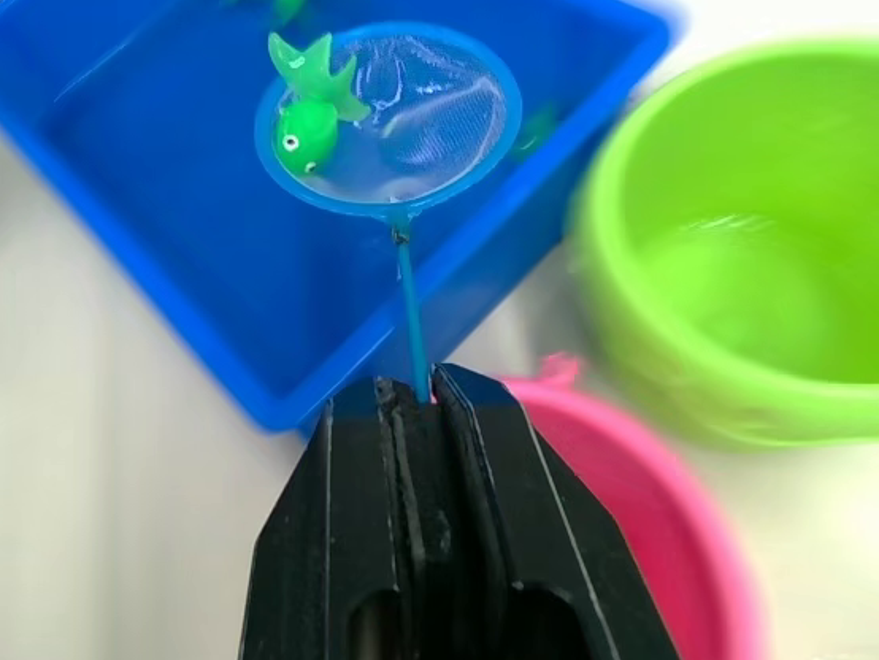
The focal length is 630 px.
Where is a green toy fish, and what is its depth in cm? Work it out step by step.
Position in the image: (310, 122)
Edge pixels: (316, 42), (324, 161)
Size in pixels = sqrt((324 - 316)^2 + (161 - 42)^2) = 119 px
True size: about 3.6 cm
Distance from the camera = focal length * true size / size in pixels = 630 * 3.6 / 119 = 19.1 cm
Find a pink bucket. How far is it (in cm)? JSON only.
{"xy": [679, 540], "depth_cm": 16.1}
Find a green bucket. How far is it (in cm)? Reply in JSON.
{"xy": [729, 221], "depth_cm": 23.5}
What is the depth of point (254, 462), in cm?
26.7
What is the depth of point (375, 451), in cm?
6.8
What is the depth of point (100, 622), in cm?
25.9
